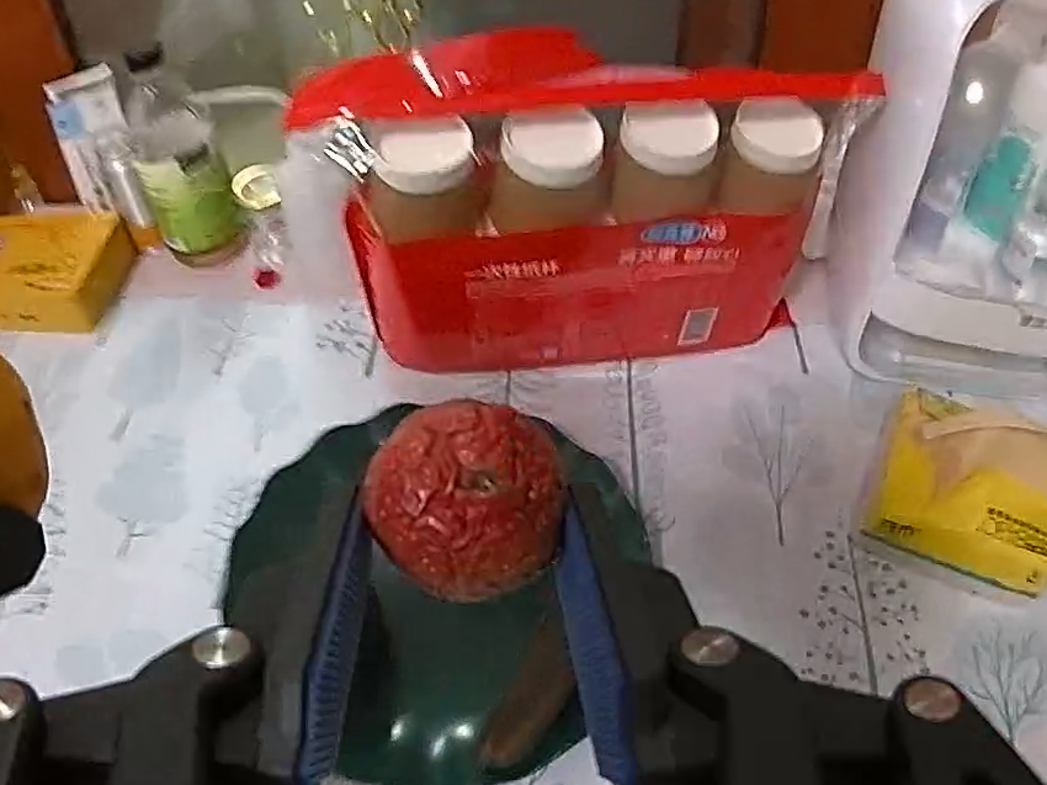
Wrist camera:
Which one's further back, the yellow packet at pixel [974, 484] or the wrinkled red fruit at pixel [461, 491]? Answer in a sentence. Answer: When the yellow packet at pixel [974, 484] and the wrinkled red fruit at pixel [461, 491] are compared by camera distance, the farther is the yellow packet.
Edge to edge, how wide is the wrinkled red fruit at pixel [461, 491]? Answer in a sentence. Answer: To fit around the wrinkled red fruit at pixel [461, 491], the fingers should spread 0.029 metres.
